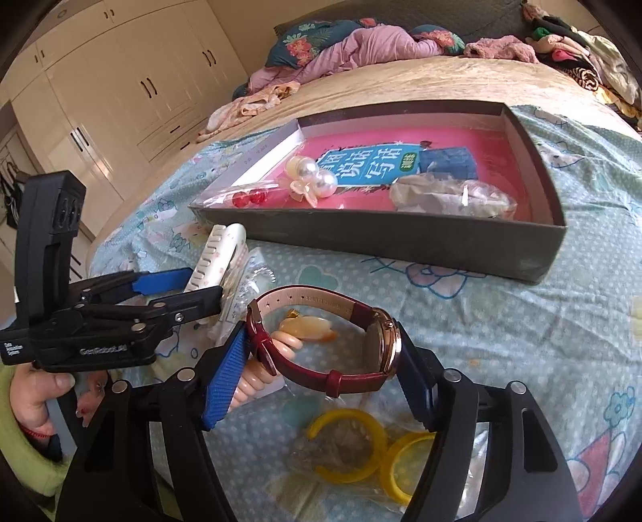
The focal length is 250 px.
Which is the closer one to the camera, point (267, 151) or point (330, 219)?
point (330, 219)

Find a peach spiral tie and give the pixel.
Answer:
(281,349)

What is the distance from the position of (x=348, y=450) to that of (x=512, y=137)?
0.28 meters

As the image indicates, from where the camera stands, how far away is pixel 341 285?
0.14 meters

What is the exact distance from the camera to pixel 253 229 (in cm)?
18.7

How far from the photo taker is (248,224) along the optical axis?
0.18m

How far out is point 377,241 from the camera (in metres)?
0.13

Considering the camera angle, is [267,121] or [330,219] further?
[267,121]

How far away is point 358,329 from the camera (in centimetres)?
12.5

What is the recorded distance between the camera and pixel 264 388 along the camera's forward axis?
11.6cm

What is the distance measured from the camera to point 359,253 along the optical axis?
0.15 m

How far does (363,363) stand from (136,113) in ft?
8.05

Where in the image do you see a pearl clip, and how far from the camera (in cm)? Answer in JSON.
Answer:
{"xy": [313, 176], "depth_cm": 18.3}

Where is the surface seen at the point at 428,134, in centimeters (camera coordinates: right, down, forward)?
(12.5, -14.7, 23.2)

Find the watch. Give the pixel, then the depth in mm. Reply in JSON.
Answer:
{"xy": [372, 383], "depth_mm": 89}

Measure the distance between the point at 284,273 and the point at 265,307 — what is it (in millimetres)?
49

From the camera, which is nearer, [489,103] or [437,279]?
[437,279]

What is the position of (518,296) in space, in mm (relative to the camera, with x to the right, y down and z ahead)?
(103, 17, 96)

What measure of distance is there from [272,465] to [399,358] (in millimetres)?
84

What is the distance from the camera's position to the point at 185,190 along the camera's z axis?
378 mm
